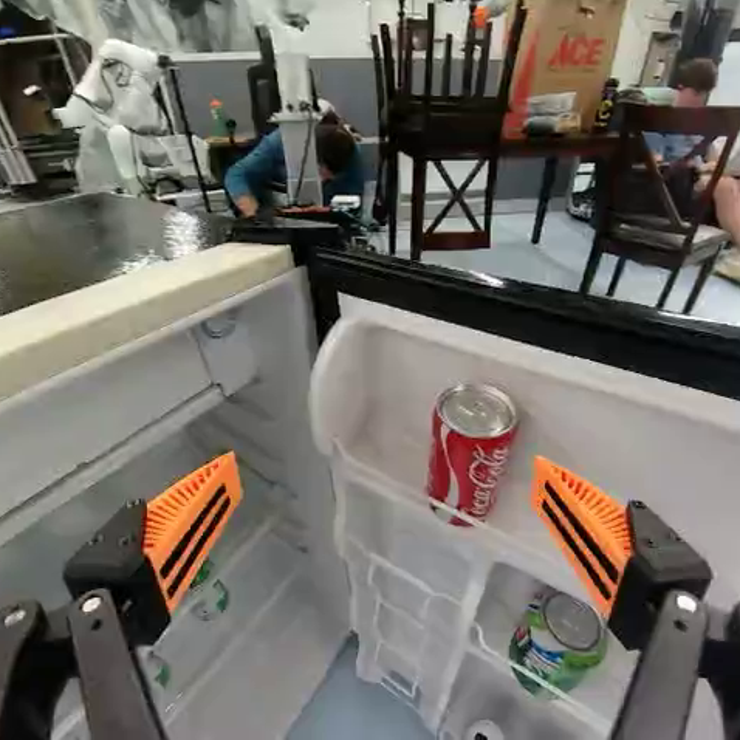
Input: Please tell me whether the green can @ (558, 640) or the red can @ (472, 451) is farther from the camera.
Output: The green can
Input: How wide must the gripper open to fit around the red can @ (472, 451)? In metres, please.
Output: 0.050 meters
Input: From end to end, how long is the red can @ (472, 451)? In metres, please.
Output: 0.103 meters
